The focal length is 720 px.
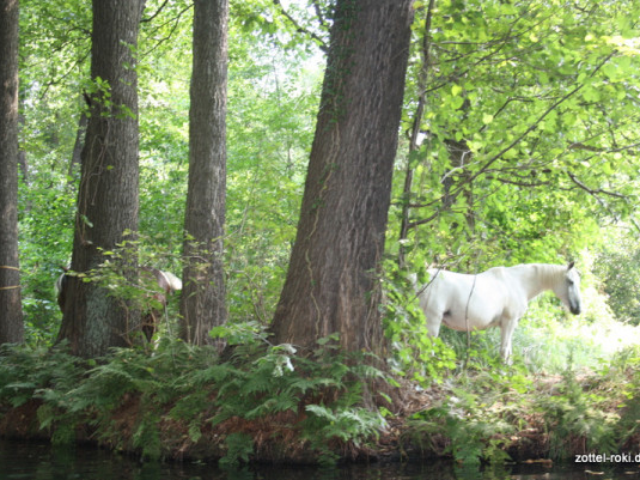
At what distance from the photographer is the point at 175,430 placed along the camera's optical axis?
7002 mm

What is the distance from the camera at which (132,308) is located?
8.57m

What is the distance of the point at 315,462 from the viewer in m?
6.33

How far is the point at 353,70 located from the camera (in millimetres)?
7233

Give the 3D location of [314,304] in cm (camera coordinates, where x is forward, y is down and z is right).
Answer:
(703, 63, -6)

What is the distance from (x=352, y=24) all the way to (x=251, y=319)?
4051 mm

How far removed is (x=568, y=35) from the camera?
23.5ft

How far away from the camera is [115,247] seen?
9.02 metres

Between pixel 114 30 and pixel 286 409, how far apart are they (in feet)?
18.4

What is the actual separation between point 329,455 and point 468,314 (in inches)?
159

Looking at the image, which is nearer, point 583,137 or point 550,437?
point 550,437

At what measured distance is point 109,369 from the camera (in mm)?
7551

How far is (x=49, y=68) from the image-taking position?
14.4 metres

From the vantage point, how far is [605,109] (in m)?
8.48

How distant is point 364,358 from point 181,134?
14778mm

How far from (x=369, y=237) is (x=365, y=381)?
1.41 m

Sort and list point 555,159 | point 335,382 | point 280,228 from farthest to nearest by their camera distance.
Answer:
point 280,228
point 555,159
point 335,382

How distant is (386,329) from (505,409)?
1352 millimetres

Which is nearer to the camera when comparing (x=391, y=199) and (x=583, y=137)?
(x=391, y=199)

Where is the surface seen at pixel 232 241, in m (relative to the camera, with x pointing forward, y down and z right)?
(9.19, 0.02, -1.12)

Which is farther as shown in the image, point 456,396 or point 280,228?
point 280,228

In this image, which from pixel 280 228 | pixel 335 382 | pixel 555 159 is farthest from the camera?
pixel 280 228

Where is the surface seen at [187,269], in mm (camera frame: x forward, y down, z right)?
(9278, 389, -1725)
